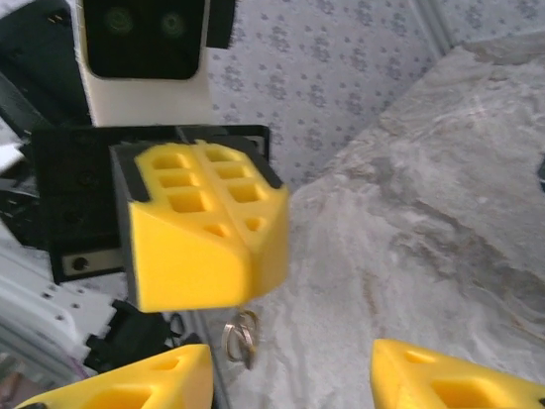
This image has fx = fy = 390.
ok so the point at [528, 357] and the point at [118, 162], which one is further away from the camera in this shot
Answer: The point at [528, 357].
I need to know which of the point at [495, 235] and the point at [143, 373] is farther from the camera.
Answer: The point at [495, 235].
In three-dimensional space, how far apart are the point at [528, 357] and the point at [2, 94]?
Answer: 0.367 m.
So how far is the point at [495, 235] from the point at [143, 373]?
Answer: 0.386 m.
